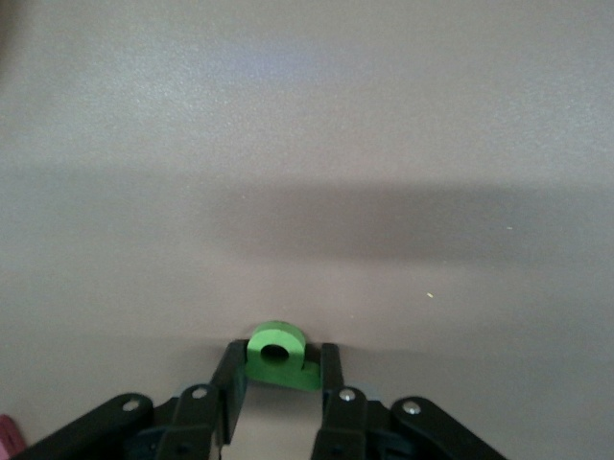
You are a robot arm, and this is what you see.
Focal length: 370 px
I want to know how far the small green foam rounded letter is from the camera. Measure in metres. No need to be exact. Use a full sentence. In camera coordinates, the small green foam rounded letter has a depth of 0.16 m.
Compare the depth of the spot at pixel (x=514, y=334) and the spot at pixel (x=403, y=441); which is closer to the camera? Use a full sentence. From the camera's viewpoint, the closer of the spot at pixel (x=514, y=334) and the spot at pixel (x=403, y=441) is the spot at pixel (x=403, y=441).
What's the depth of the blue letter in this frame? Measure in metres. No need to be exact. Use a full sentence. I can't see the blue letter here.
